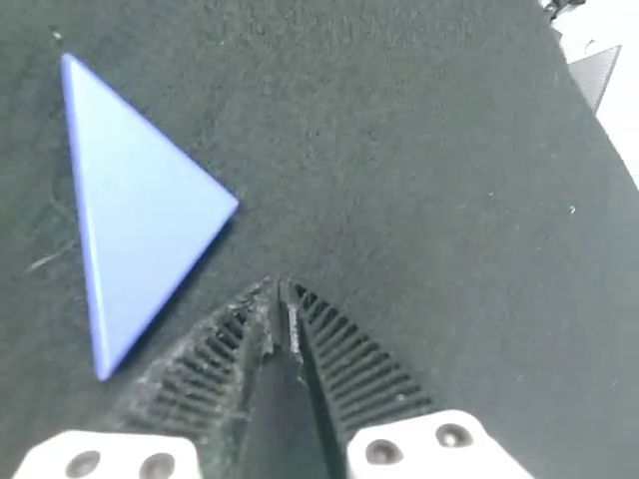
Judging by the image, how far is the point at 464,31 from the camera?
168 mm

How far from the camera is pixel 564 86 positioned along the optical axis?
0.196m

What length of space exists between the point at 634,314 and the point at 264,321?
0.660 feet

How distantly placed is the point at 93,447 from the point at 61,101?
7.9cm

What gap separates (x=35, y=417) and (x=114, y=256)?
37 millimetres

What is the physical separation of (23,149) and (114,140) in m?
0.020

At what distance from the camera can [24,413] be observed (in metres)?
0.094

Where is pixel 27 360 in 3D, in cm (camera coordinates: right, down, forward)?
(-6.1, 2.7, 9.7)

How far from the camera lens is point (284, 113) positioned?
0.426 ft

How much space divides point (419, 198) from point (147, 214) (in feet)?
0.291

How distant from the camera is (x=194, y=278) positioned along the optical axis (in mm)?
114

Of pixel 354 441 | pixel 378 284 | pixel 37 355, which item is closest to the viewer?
pixel 354 441

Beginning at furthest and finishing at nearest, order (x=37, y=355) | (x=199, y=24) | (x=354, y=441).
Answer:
1. (x=199, y=24)
2. (x=37, y=355)
3. (x=354, y=441)

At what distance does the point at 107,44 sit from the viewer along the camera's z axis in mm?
114

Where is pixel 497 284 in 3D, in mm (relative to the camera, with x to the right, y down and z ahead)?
(69, 19, 171)

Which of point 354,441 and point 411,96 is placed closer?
point 354,441

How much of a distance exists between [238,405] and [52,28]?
97 mm

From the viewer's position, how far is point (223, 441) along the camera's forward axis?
8.1 cm

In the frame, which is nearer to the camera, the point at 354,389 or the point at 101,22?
the point at 354,389

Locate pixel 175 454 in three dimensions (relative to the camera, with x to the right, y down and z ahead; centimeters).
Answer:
(-2.2, 3.5, 7.2)

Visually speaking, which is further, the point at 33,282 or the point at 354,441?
the point at 33,282

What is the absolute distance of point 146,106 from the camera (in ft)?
0.367

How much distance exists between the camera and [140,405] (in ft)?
0.275
